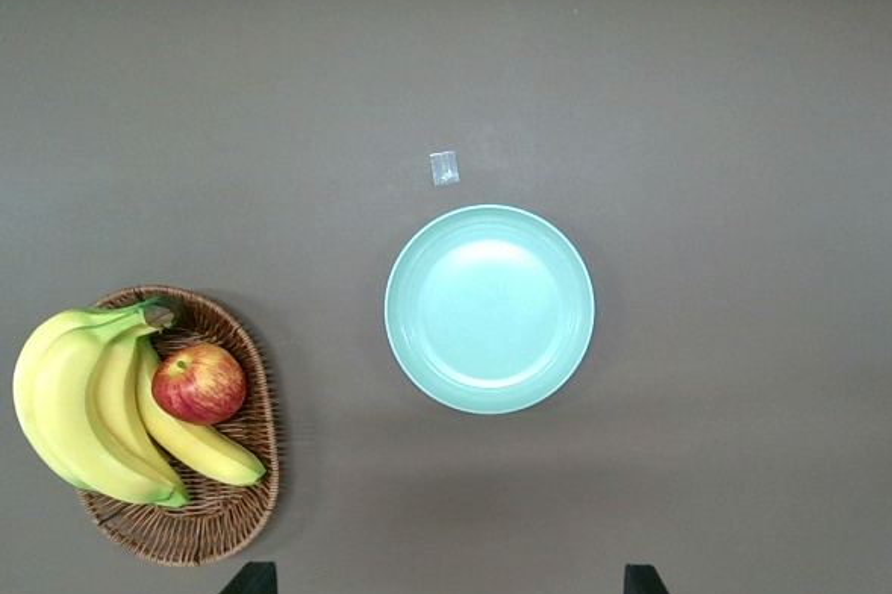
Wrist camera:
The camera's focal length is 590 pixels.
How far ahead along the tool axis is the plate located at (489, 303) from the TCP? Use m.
0.415 m
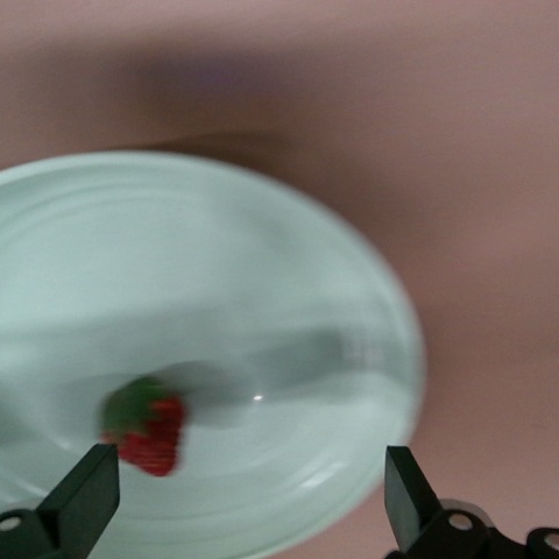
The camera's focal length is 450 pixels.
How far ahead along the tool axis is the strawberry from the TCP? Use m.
0.008 m
